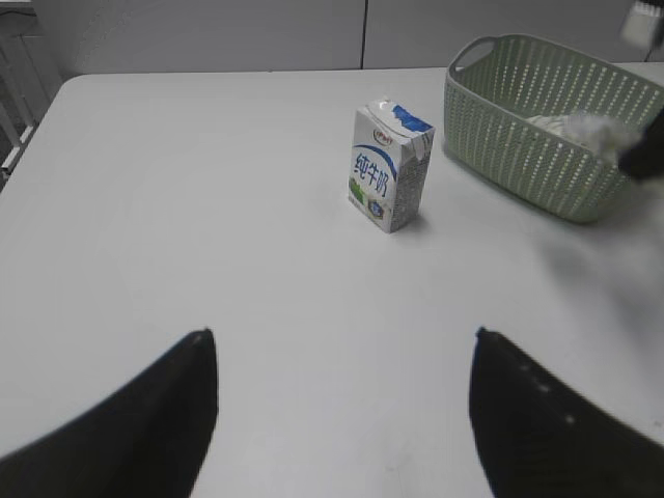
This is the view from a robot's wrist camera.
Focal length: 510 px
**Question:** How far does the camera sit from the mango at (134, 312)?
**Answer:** The camera can't see the mango from here.

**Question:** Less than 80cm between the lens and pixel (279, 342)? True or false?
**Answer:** true

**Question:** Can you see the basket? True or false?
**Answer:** true

